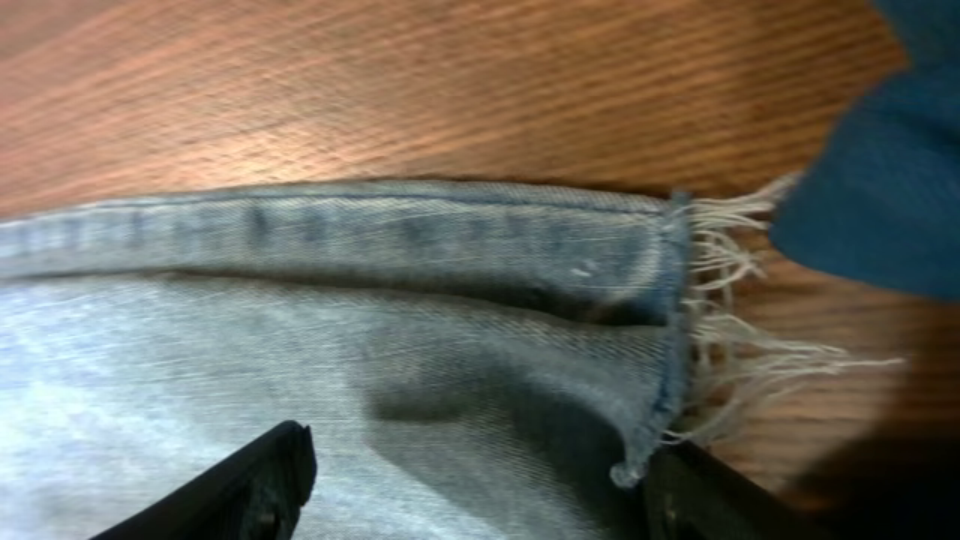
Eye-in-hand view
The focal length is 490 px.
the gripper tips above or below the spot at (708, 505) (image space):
above
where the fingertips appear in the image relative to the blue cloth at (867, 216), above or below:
below
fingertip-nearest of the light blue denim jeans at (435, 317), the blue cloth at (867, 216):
light blue denim jeans
